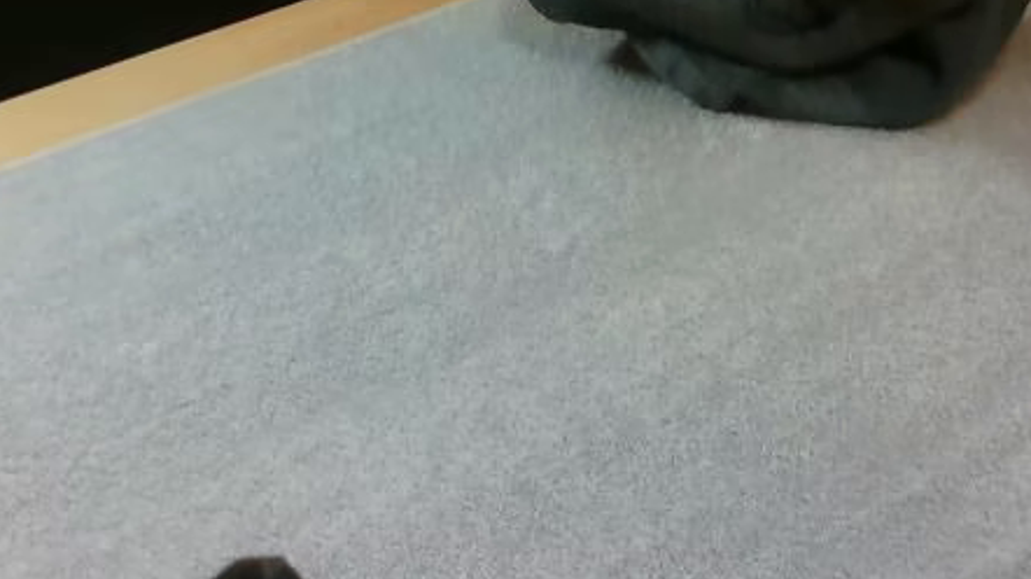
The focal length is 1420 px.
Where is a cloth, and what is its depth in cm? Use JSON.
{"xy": [847, 33], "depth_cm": 66.4}
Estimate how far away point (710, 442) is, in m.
0.545
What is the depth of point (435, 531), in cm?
51.6
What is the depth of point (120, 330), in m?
0.599
